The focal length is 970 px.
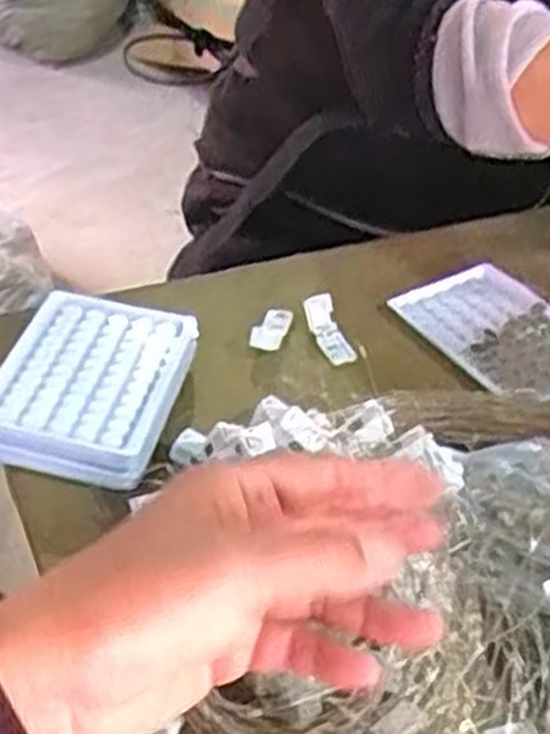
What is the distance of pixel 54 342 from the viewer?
58.1cm

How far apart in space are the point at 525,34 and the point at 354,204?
1.208 ft

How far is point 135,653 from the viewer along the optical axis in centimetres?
26.6

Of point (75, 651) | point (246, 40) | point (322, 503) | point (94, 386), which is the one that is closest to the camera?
point (75, 651)

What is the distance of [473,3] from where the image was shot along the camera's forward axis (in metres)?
0.632

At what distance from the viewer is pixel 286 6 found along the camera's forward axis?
2.930 feet

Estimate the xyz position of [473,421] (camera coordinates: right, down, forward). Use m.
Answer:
(0.114, 0.032, 0.570)

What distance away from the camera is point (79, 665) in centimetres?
26.2

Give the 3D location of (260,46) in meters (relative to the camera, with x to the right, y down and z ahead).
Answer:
(-0.015, -0.297, 0.943)

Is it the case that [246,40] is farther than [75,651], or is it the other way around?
[246,40]

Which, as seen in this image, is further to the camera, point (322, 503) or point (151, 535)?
point (322, 503)

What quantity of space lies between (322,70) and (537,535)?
0.512 meters

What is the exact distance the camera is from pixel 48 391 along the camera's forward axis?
549mm

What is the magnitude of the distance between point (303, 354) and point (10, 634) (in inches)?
16.38

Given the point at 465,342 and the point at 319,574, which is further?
the point at 465,342

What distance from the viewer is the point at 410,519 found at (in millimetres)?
354

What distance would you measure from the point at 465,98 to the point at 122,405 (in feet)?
0.956

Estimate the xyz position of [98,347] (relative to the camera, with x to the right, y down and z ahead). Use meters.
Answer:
(-0.106, -0.011, 0.578)

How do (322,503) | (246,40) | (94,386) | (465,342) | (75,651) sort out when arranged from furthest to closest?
1. (246,40)
2. (465,342)
3. (94,386)
4. (322,503)
5. (75,651)

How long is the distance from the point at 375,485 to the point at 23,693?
0.450 ft

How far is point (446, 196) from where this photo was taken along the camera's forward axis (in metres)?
0.985

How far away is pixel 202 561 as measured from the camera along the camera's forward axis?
0.269 metres
